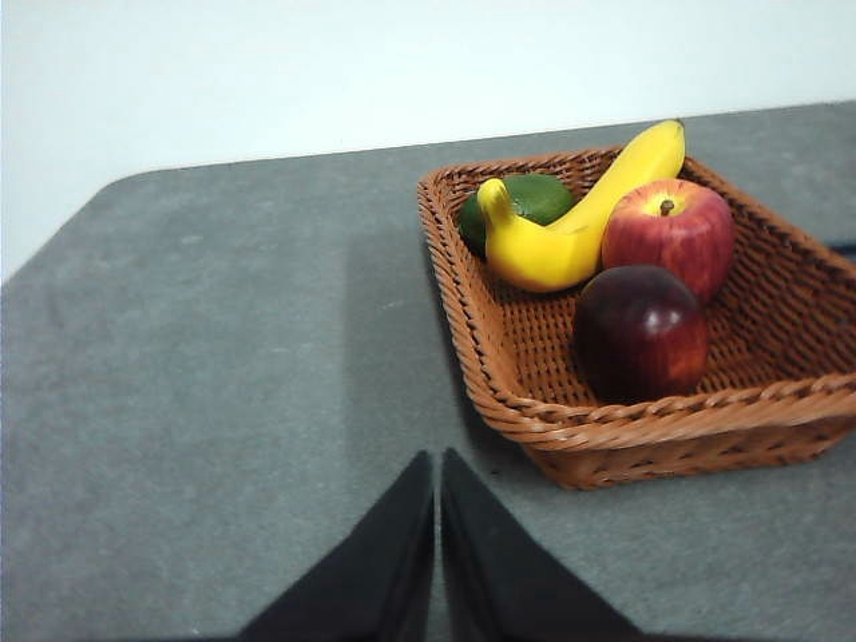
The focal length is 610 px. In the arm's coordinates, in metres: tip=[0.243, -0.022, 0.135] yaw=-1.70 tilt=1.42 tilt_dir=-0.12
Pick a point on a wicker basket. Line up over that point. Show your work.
Wicker basket: pixel (629, 421)
Going straight down, the gripper lands: below the image
Error right in the image ≈ 0.063 m
Error up in the image ≈ 0.078 m
Image right, in the arm's axes = (cos(yaw), sin(yaw)) = (cos(-1.70), sin(-1.70)) = (-0.129, -0.992)
Image up, in the arm's axes = (-sin(yaw), cos(yaw)) = (0.992, -0.129)
Move = error right × image right + error up × image up = 0.063 × (-0.129, -0.992) + 0.078 × (0.992, -0.129) = (0.069, -0.073) m
Goal = tip + move = (0.243, -0.022) + (0.069, -0.073) = (0.312, -0.095) m
Distance to move = √(0.069² + (-0.073)²) = 0.100 m
Lined up before moving (within 0.02 m)? 0.100 ≥ 0.02, so no
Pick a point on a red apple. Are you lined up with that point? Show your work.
Red apple: pixel (669, 232)
Going straight down, the gripper lands: below the image
Error right in the image ≈ 0.116 m
Error up in the image ≈ 0.206 m
Image right, in the arm's axes = (cos(yaw), sin(yaw)) = (cos(-1.70), sin(-1.70)) = (-0.129, -0.992)
Image up, in the arm's axes = (-sin(yaw), cos(yaw)) = (0.992, -0.129)
Move = error right × image right + error up × image up = 0.116 × (-0.129, -0.992) + 0.206 × (0.992, -0.129) = (0.189, -0.142) m
Goal = tip + move = (0.243, -0.022) + (0.189, -0.142) = (0.432, -0.164) m
Distance to move = √(0.189² + (-0.142)²) = 0.236 m
Lined up (within 0.02 m)? 0.236 ≥ 0.02, so no
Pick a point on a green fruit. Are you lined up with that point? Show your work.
Green fruit: pixel (524, 199)
Going straight down, the gripper lands: below the image
Error right in the image ≈ 0.053 m
Error up in the image ≈ 0.295 m
Image right, in the arm's axes = (cos(yaw), sin(yaw)) = (cos(-1.70), sin(-1.70)) = (-0.129, -0.992)
Image up, in the arm's axes = (-sin(yaw), cos(yaw)) = (0.992, -0.129)
Move = error right × image right + error up × image up = 0.053 × (-0.129, -0.992) + 0.295 × (0.992, -0.129) = (0.286, -0.091) m
Goal = tip + move = (0.243, -0.022) + (0.286, -0.091) = (0.529, -0.113) m
Distance to move = √(0.286² + (-0.091)²) = 0.300 m
Lined up (within 0.02 m)? 0.300 ≥ 0.02, so no
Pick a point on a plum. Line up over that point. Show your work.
Plum: pixel (641, 333)
Going straight down, the gripper lands: below the image
Error right in the image ≈ 0.083 m
Error up in the image ≈ 0.136 m
Image right, in the arm's axes = (cos(yaw), sin(yaw)) = (cos(-1.70), sin(-1.70)) = (-0.129, -0.992)
Image up, in the arm's axes = (-sin(yaw), cos(yaw)) = (0.992, -0.129)
Move = error right × image right + error up × image up = 0.083 × (-0.129, -0.992) + 0.136 × (0.992, -0.129) = (0.124, -0.100) m
Goal = tip + move = (0.243, -0.022) + (0.124, -0.100) = (0.367, -0.122) m
Distance to move = √(0.124² + (-0.100)²) = 0.159 m
Lined up before moving (within 0.02 m)? 0.159 ≥ 0.02, so no
